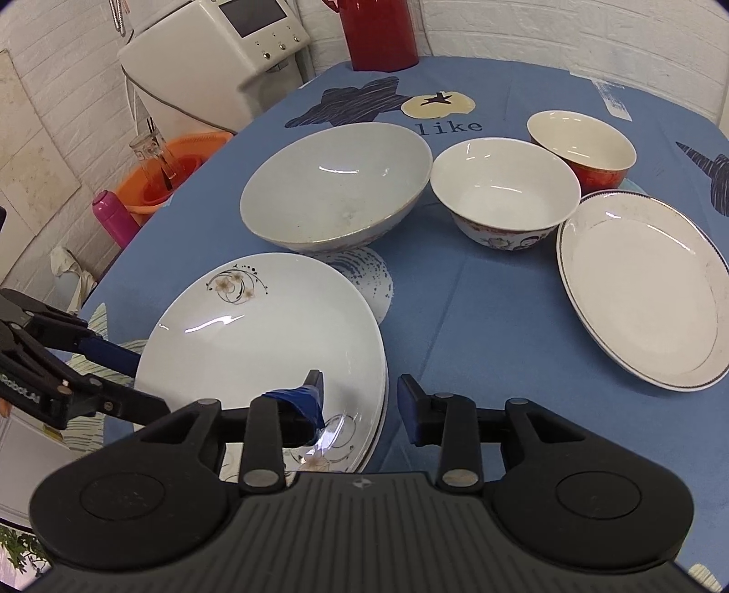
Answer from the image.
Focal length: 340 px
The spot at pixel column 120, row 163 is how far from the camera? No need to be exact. 76 cm, roughly.
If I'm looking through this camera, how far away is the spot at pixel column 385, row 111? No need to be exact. About 43 cm.
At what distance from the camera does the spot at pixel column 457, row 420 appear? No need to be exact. Around 8 cm.
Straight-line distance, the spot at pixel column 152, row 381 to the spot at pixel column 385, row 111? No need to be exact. It's about 43 cm.
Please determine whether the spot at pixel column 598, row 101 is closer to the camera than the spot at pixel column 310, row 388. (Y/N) N
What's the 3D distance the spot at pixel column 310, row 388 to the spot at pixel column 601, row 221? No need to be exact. About 25 cm.
